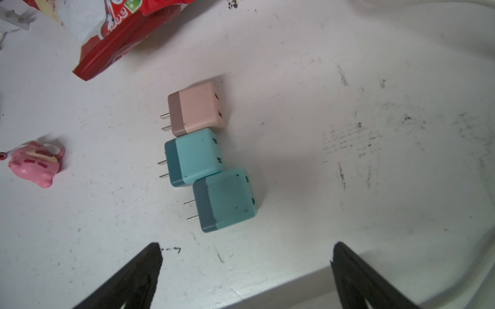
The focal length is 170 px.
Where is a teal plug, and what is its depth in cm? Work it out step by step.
Pixel: (225, 204)
Opposite edges: (196, 207), (251, 190)
Size in pixels = sqrt((251 - 196)**2 + (207 - 190)**2) = 58 px
Actual size ~ 4.7 cm
Depth = focal length * actual size / size in pixels = 170 * 4.7 / 58 = 13.8 cm
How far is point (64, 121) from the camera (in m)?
0.225
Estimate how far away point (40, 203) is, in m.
0.212
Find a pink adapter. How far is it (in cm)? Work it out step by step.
Pixel: (195, 106)
Opposite edges: (187, 88), (195, 131)
Size in pixels = sqrt((195 - 187)**2 + (131 - 88)**2) = 44 px
Actual size ~ 3.9 cm
Depth = focal length * actual size / size in pixels = 170 * 3.9 / 44 = 15.1 cm
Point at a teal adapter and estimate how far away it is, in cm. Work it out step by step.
Pixel: (193, 152)
Opposite edges: (181, 136), (196, 180)
Size in pixels = sqrt((196 - 181)**2 + (180 - 136)**2) = 46 px
Actual size ~ 4.0 cm
Depth = focal length * actual size / size in pixels = 170 * 4.0 / 46 = 14.8 cm
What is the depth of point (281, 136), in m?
0.164
